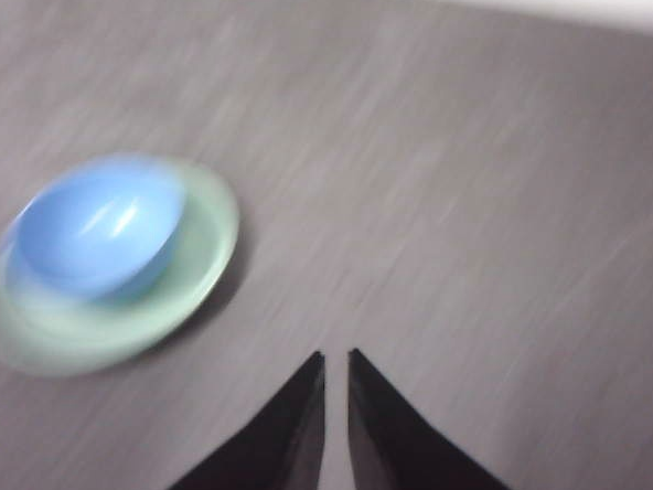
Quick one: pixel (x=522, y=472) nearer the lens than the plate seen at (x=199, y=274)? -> Yep.
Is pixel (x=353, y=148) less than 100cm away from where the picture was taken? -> Yep.
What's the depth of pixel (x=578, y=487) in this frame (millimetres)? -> 323mm.
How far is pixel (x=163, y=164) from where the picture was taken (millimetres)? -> 540mm.
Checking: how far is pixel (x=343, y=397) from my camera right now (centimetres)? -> 36.9cm.
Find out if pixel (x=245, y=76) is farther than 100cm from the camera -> Nope.
